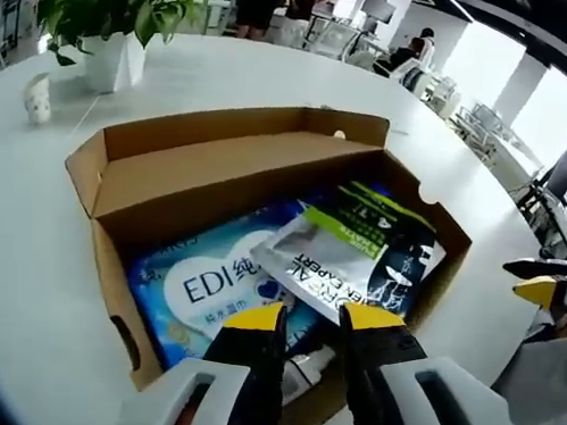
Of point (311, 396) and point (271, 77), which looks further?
point (271, 77)

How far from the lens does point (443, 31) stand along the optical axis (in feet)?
11.610

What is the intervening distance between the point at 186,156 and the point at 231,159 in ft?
0.177

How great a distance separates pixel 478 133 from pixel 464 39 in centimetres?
280.0

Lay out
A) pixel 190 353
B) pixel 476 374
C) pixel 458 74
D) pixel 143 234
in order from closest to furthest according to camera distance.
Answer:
pixel 190 353
pixel 143 234
pixel 476 374
pixel 458 74

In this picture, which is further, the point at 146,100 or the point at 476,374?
the point at 146,100

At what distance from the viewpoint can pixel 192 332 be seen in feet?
0.475

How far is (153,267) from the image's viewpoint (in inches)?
6.37

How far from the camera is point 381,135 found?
0.857 feet

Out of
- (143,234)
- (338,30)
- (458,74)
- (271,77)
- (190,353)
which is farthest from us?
(458,74)

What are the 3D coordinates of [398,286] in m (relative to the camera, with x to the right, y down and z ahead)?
(0.086, 0.059, 0.164)

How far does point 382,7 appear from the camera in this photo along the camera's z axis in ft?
8.310

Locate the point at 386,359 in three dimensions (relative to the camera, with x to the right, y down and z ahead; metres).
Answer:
(0.030, 0.046, 0.059)

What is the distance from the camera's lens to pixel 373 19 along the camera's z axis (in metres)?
2.790

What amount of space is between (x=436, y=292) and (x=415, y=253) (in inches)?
1.75

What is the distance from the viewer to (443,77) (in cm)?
351.8

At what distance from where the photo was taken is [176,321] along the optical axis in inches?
5.70

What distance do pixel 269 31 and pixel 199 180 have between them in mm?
2984

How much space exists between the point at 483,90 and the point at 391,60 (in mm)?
2998

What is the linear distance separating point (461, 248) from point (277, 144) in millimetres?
233

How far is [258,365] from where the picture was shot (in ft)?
0.211

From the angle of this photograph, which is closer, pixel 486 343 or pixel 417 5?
pixel 486 343

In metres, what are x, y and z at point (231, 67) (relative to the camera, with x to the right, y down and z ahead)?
(-0.146, -0.367, 0.529)
